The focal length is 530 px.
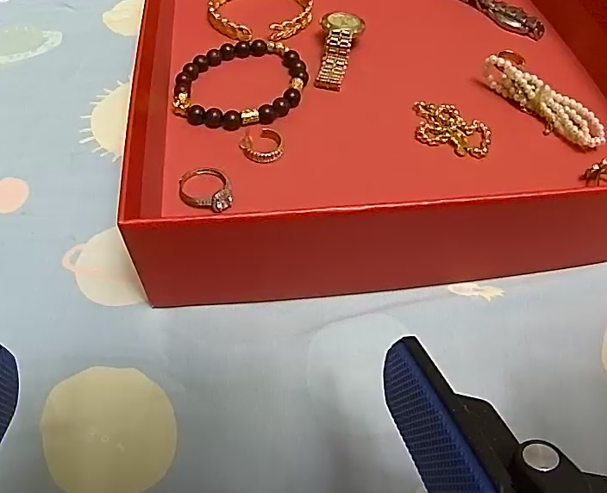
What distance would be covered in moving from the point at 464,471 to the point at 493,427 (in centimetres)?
1.1

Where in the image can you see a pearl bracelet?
(546, 101)

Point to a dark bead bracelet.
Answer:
[240,85]

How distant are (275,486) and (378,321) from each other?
65 millimetres

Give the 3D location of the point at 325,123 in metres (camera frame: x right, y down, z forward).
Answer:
(0.011, -0.054, 0.234)

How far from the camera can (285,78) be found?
9.85 inches

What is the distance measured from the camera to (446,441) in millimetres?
87

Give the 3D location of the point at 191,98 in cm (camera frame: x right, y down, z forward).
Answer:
(-5.1, -6.9, 24.0)

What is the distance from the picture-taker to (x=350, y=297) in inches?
7.32

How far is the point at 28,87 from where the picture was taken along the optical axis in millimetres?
246

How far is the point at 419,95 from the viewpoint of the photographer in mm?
249

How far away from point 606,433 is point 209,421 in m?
0.138

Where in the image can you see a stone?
(207,191)

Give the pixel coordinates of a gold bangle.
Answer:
(259, 8)

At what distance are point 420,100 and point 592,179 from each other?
91 mm

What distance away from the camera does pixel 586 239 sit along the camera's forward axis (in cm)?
17.9

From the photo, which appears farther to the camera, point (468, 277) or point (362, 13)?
point (362, 13)

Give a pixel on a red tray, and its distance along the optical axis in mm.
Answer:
(416,247), 164 mm

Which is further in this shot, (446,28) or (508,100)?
(446,28)

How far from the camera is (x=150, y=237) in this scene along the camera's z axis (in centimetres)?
14.5

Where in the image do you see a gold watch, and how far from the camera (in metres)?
(339,49), 0.251 metres

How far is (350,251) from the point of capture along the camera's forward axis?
0.161 metres

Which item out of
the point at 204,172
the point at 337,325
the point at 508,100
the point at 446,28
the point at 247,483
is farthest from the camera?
the point at 446,28
